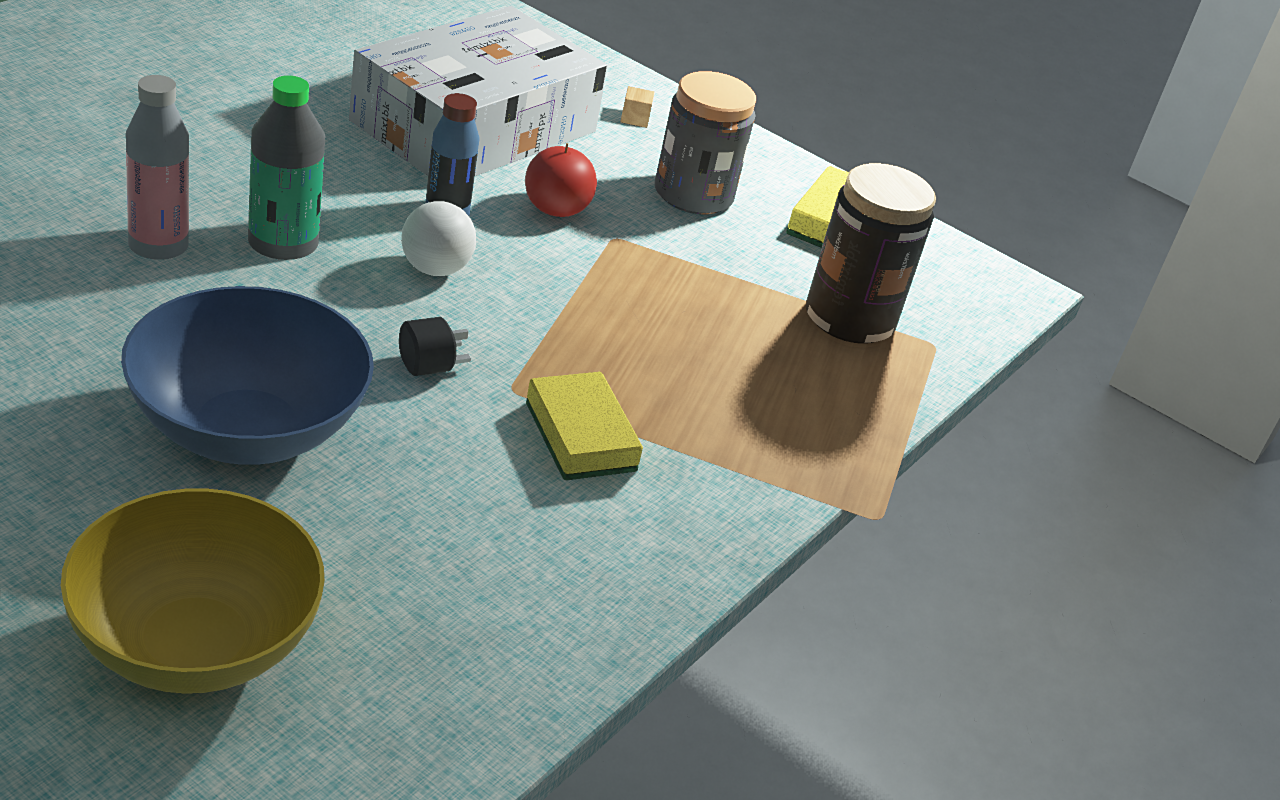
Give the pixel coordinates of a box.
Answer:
(487, 65)

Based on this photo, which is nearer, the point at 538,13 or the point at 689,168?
the point at 689,168

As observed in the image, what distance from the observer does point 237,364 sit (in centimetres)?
130.4

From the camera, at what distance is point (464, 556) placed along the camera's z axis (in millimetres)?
1201

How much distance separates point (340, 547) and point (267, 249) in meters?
0.369

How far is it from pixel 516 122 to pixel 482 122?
0.050 meters

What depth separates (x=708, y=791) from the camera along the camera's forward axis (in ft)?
6.184

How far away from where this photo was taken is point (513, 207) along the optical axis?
1581 mm

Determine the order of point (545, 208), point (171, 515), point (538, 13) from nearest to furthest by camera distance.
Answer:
point (171, 515) < point (545, 208) < point (538, 13)

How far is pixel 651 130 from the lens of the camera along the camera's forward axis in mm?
1748

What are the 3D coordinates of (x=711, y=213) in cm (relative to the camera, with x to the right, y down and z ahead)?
(7.2, -18.7, 163.4)

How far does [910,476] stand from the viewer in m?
2.402

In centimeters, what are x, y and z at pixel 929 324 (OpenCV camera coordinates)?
(27.6, -7.2, 155.1)

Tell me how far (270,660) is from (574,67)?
82.2 centimetres

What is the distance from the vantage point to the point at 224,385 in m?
1.293

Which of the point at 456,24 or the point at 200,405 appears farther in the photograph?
the point at 456,24

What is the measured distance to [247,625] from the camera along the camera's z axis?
1107 millimetres

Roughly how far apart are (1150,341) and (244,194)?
1606 mm

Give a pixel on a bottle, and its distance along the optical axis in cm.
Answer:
(286,174), 139.3 cm
